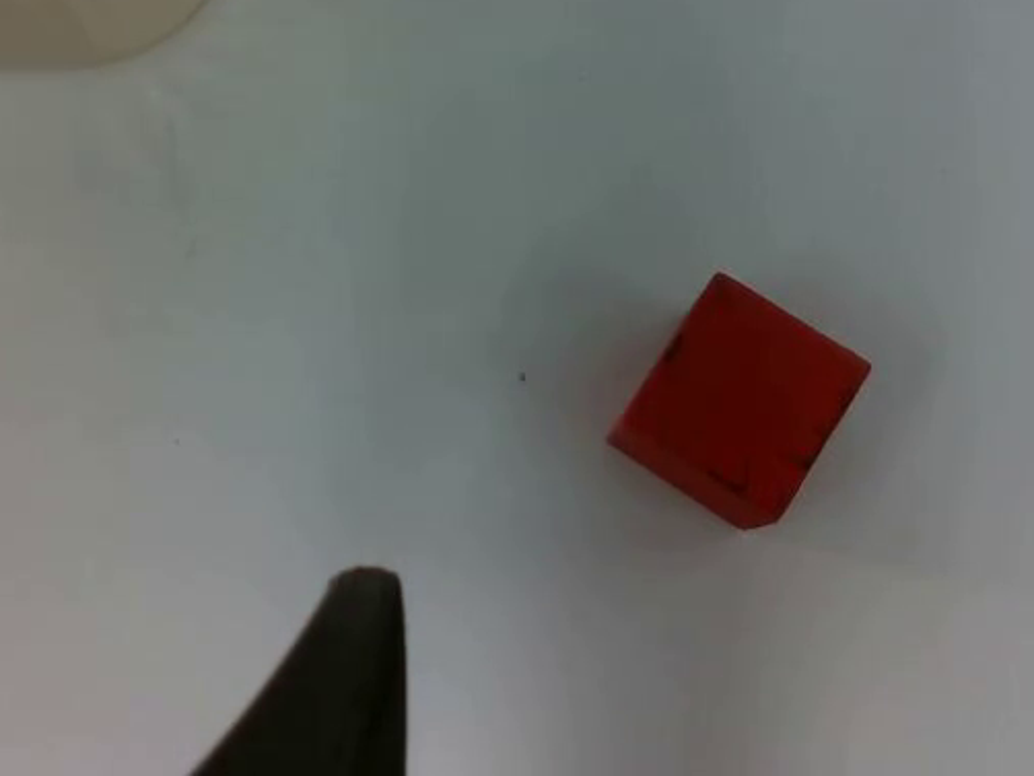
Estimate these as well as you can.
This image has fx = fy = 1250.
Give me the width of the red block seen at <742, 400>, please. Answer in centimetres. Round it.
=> ~5 centimetres
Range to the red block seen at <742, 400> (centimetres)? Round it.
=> ~34 centimetres
